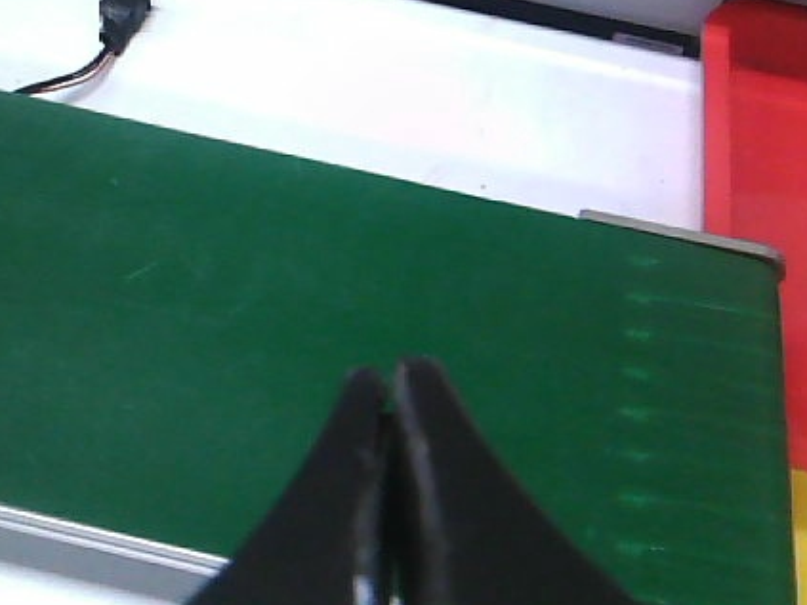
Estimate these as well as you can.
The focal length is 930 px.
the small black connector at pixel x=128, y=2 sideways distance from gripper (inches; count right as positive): -5.2
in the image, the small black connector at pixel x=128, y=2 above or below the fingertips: above
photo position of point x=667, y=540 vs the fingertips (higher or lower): lower
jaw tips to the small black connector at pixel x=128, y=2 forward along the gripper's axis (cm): 38.6
